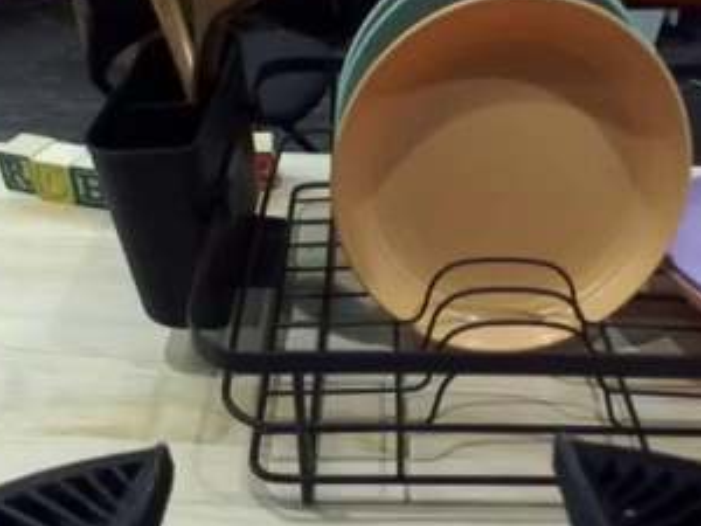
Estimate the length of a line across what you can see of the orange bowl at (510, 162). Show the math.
Actual size ≈ 17.4 cm
Edge pixels: (335, 170), (690, 170)
Apparent size = 690 - 335 = 355 px
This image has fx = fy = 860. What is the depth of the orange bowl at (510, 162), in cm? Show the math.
Depth = focal length · actual size / apparent size = 860 · 17.4 / 355 = 42.2 cm
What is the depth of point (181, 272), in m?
0.401
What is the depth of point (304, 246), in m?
0.540
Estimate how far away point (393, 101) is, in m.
0.418
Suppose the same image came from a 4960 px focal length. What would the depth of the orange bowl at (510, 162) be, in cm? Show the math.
Depth = focal length · actual size / apparent size = 4960 · 17.4 / 355 = 243.1 cm
